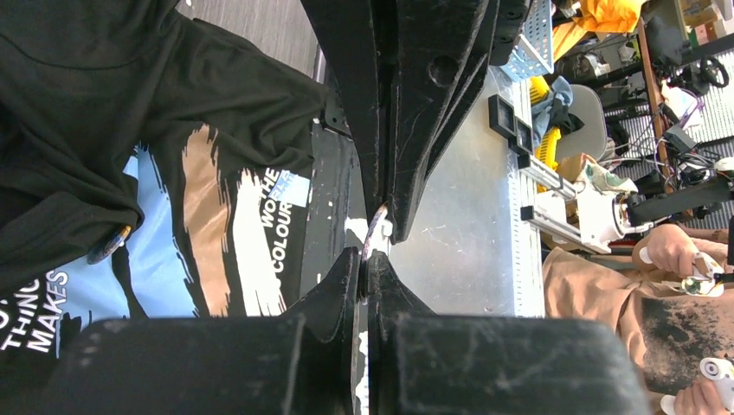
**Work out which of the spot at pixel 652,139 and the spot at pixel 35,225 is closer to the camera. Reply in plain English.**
The spot at pixel 35,225 sits closer.

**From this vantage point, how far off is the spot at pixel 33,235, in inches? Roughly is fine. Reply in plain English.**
Roughly 9 inches from the viewpoint.

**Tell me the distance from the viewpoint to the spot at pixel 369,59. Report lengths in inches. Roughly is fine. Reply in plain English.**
The depth is 4 inches.

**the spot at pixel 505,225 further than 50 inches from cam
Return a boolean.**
False

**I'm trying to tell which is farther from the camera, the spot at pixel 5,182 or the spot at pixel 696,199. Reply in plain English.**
The spot at pixel 696,199 is the more distant one.

